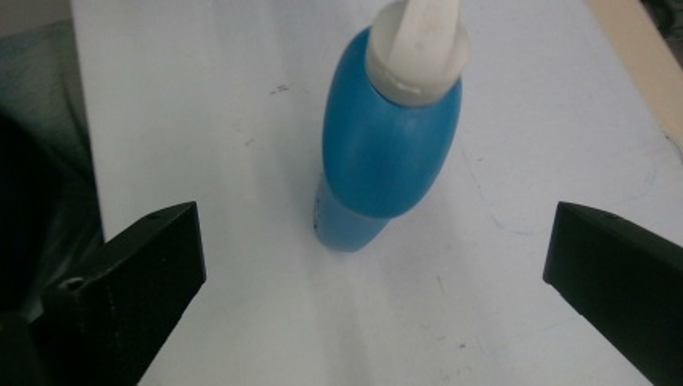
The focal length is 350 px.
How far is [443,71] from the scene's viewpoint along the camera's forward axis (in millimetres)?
104

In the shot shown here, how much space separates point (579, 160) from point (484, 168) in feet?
0.304

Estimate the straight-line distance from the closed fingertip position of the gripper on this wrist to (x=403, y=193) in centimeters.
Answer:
2.5

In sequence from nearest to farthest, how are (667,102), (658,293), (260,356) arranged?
(658,293)
(260,356)
(667,102)

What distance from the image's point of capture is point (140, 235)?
0.074 metres

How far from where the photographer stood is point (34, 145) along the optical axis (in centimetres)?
37.1

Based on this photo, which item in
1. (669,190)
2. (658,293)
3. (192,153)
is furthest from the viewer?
(669,190)

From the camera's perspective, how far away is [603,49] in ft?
1.165

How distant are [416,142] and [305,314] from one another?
18.3cm

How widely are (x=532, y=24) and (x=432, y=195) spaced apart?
220mm

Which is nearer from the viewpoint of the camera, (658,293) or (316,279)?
(658,293)

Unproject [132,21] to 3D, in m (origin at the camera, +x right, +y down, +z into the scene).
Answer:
(-0.190, -0.156, 0.317)

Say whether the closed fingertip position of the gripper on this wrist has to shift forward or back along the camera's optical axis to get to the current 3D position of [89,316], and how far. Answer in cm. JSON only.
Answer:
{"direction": "back", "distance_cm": 5.6}

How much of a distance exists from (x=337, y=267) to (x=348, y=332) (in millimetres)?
48

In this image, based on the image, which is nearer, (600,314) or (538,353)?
(600,314)

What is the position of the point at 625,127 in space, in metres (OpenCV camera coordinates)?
(0.272, -0.062, 0.331)

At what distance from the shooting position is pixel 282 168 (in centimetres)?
28.9

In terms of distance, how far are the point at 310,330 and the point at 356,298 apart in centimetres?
4.2

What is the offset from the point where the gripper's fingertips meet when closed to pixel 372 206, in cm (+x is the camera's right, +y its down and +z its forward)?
(0.4, -0.1, 2.3)

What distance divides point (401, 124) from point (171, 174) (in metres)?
0.225

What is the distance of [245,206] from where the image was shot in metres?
0.278

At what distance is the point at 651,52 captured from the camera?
0.369m

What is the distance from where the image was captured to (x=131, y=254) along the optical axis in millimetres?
66

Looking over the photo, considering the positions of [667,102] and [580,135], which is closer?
[580,135]

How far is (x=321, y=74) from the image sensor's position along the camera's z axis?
0.318 metres

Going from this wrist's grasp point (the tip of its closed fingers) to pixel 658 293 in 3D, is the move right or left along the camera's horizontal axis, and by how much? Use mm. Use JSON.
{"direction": "right", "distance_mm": 51}

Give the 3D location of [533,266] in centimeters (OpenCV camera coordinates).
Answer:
(15.9, 6.1, 28.6)
